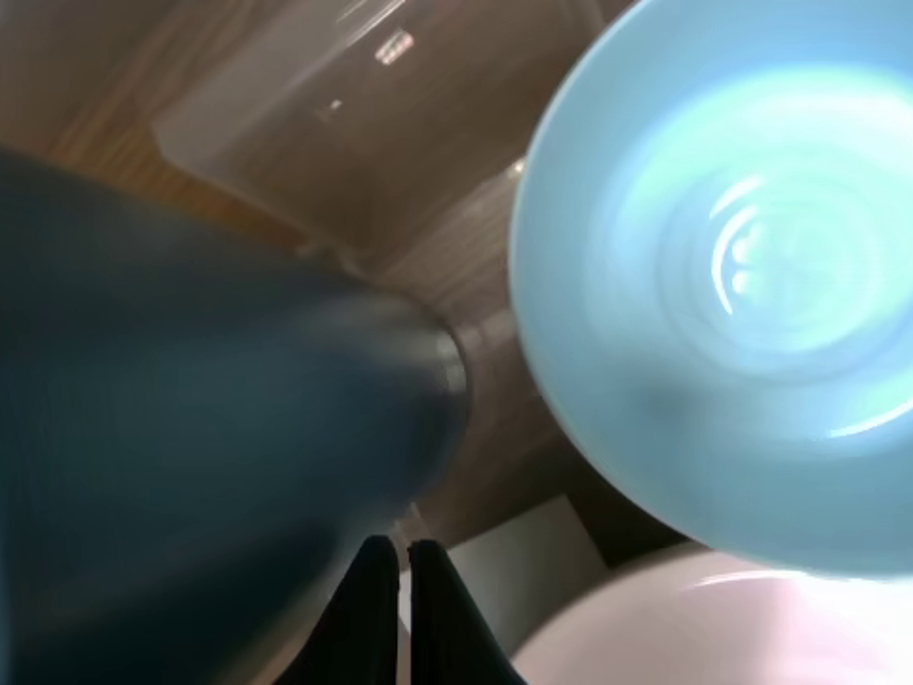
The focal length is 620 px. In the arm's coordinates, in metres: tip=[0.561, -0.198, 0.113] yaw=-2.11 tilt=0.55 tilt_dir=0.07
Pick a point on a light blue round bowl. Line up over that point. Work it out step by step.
Light blue round bowl: at (881, 503)
Going straight down, the gripper lands at: (519, 446)
Offset right in the picture ≈ 0.082 m
Offset up in the picture ≈ 0.001 m
Picture right, in the arm's axes = (cos(yaw), sin(yaw)) = (cos(-2.11), sin(-2.11)) = (-0.513, -0.858)
Picture up, in the arm's axes = (-sin(yaw), cos(yaw)) = (0.858, -0.513)
Move = offset right × picture right + offset up × picture up = 0.082 × (-0.513, -0.858) + 0.001 × (0.858, -0.513) = (-0.041, -0.071) m
Goal = tip + move = (0.561, -0.198) + (-0.041, -0.071) = (0.520, -0.269) m
Length of the move = √((-0.041)² + (-0.071)²) = 0.082 m
Lined up to begin with (within 0.02 m)? 0.082 ≥ 0.02, so no
